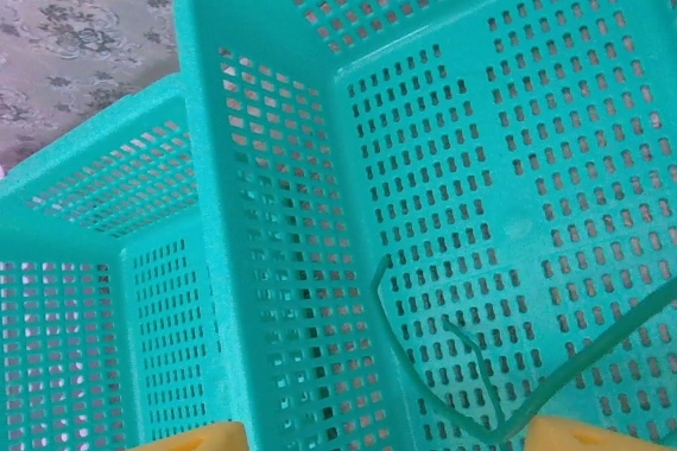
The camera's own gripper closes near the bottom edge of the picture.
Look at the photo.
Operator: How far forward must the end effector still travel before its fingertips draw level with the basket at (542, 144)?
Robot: 7.7 inches.
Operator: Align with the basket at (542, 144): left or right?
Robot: I'm going with right.
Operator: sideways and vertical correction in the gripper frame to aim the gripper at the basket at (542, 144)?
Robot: Go 3.5 inches to the right and 0.9 inches up.
